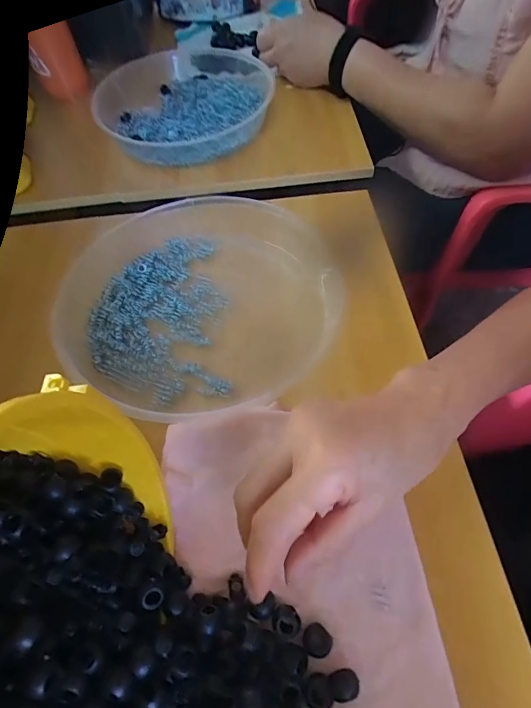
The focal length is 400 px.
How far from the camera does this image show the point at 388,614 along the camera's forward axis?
0.749ft

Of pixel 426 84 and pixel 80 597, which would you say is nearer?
pixel 80 597

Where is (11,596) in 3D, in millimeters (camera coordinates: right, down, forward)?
(-121, 116, 193)

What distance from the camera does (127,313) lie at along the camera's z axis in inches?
14.03

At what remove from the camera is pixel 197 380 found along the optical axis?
12.53 inches

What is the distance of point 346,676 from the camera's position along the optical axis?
0.694 ft

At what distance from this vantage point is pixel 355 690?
207 millimetres

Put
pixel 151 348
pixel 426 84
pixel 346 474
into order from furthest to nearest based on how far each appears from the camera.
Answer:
pixel 426 84
pixel 151 348
pixel 346 474

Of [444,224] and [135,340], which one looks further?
[444,224]

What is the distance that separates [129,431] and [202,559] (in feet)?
0.302

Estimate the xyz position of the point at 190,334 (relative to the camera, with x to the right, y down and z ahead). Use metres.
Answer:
(-0.063, -0.016, 0.341)

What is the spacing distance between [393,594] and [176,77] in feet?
2.132

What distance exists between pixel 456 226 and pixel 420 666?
1.707ft

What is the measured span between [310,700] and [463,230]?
1.828ft

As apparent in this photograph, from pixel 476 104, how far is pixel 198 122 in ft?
1.030

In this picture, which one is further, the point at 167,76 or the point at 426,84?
the point at 167,76

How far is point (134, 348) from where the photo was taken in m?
0.336

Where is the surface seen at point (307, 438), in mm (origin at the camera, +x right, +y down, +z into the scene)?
(22, 43, 206)

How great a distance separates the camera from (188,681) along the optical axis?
202 mm

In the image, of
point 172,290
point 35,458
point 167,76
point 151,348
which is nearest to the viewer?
point 35,458

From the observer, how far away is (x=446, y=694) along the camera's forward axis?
0.684ft

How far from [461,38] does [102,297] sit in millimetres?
504

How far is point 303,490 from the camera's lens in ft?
0.637
